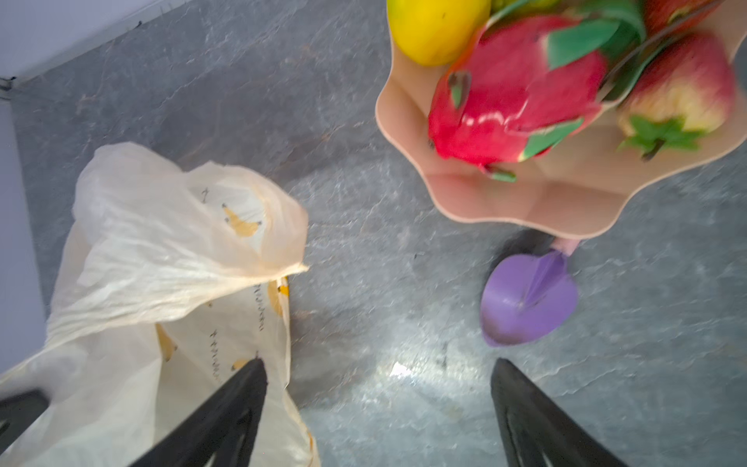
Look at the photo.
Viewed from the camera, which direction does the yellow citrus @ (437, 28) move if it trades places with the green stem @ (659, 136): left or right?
right
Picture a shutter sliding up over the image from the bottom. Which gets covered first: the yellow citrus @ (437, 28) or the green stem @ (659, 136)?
the green stem
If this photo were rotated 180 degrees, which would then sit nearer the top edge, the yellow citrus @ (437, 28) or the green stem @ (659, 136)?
the green stem
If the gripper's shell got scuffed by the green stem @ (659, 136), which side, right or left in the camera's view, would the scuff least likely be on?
left
